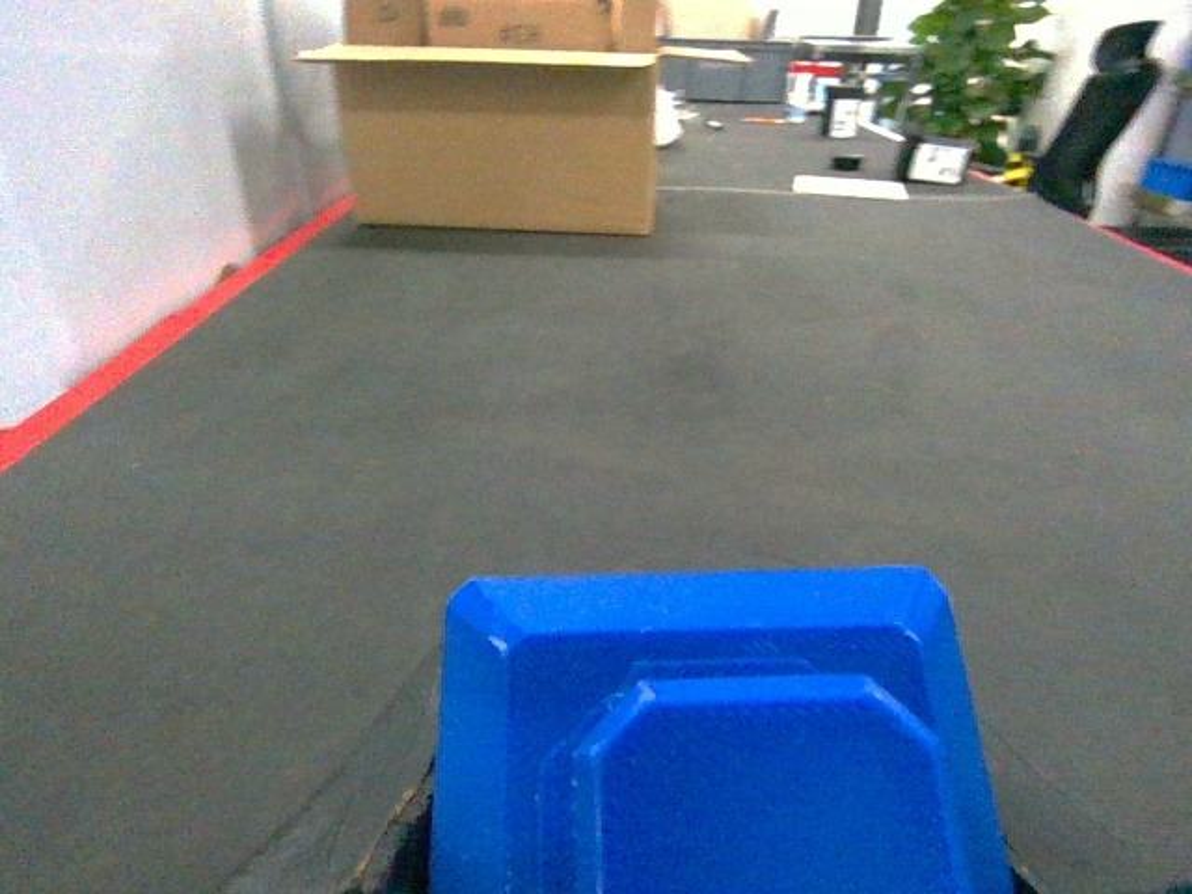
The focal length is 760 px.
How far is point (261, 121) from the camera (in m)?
1.06
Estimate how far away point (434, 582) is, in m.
0.47
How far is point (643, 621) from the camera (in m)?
0.07
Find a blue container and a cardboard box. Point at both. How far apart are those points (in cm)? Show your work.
Blue container: at (755, 731), depth ≈ 6.0 cm
Cardboard box: at (593, 28), depth ≈ 104.0 cm
Gap across the image ≈ 63.2 cm
Depth gap = 104.0 - 6.0 = 98.0 cm
Distance = √(gap across the image² + depth gap²) = √(63.2² + 98.0²) = 116.6 cm
